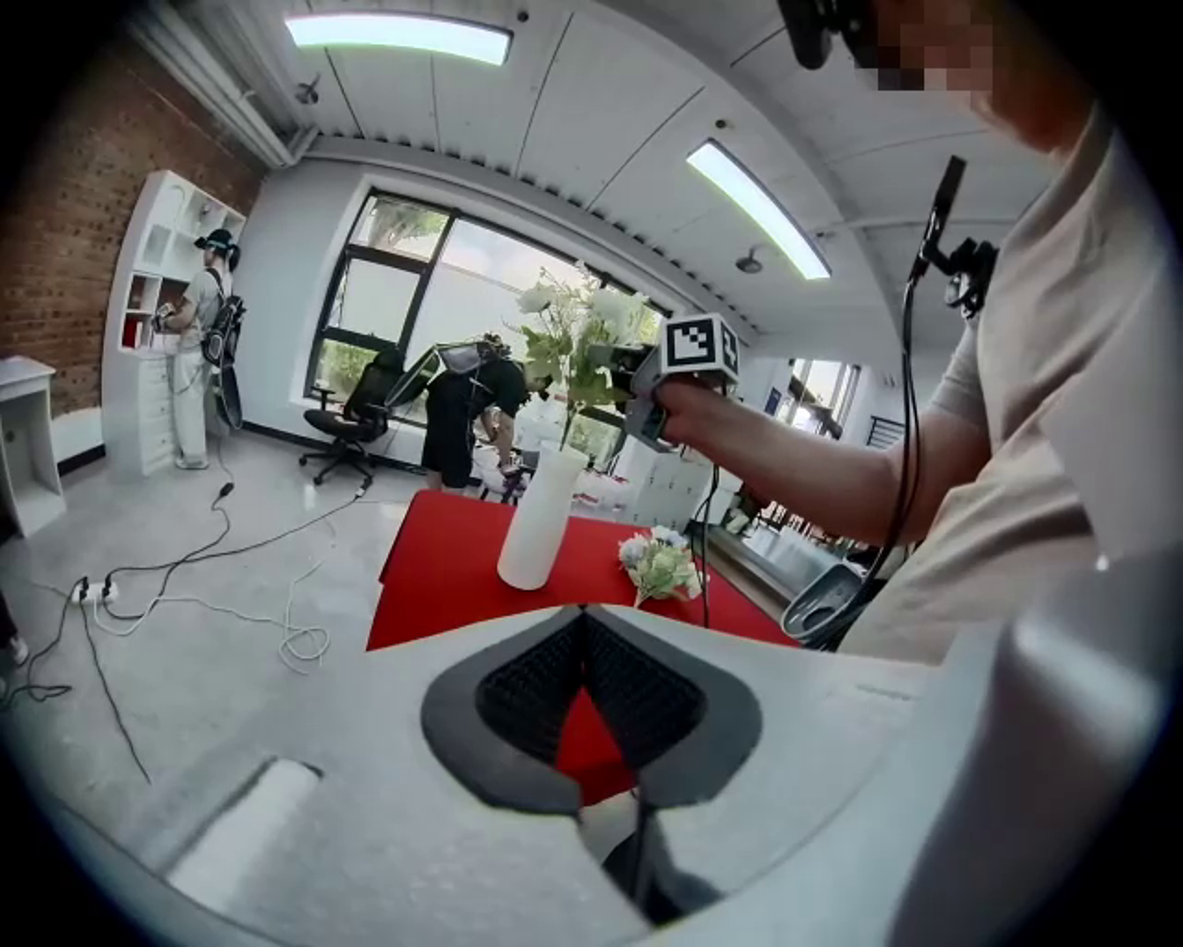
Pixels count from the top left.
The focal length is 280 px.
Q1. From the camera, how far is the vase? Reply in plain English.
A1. In camera coordinates, the vase has a depth of 415mm.

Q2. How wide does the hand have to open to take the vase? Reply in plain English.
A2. A grasp on the vase requires a jaw opening of about 83mm.

